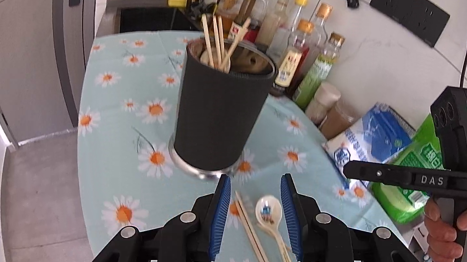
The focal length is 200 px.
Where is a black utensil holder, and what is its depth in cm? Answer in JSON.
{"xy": [220, 110], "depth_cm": 20.1}
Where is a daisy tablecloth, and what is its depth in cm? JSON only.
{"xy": [124, 114], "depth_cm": 29.6}
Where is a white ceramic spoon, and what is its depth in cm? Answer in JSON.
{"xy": [272, 219], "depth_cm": 26.0}
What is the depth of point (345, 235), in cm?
6.5
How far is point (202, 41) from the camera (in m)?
0.224
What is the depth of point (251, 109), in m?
0.215
